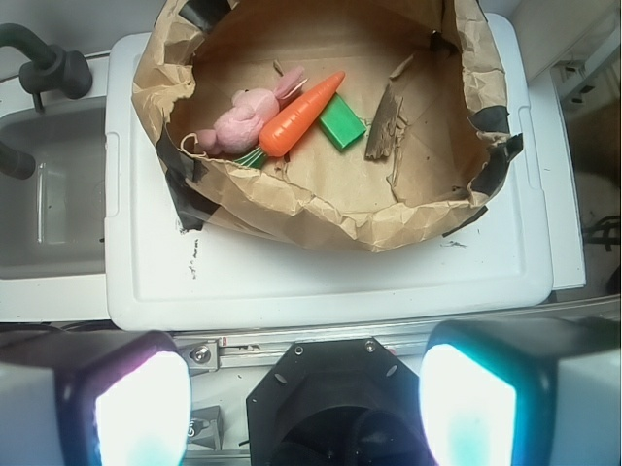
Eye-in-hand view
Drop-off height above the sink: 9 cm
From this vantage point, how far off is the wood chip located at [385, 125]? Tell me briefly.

Estimated at 0.283 m.

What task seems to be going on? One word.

Picking

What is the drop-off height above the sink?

The drop-off height above the sink is 9 cm.

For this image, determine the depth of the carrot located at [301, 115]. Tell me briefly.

Its depth is about 0.275 m.

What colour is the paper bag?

The paper bag is brown.

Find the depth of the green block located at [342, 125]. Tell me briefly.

That's 0.287 m.

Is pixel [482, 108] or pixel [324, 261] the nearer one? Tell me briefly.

Going with pixel [482, 108].

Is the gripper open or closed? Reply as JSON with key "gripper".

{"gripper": "open"}

